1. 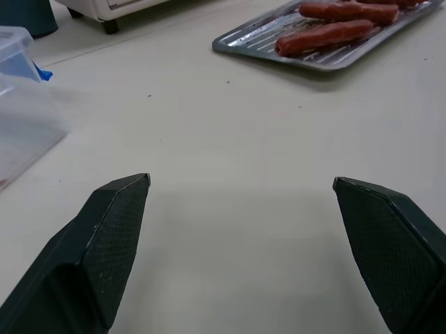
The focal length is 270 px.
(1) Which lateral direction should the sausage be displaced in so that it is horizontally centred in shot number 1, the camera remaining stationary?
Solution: Left
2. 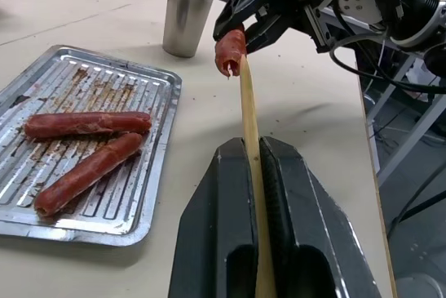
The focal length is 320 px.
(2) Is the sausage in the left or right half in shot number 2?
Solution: Left
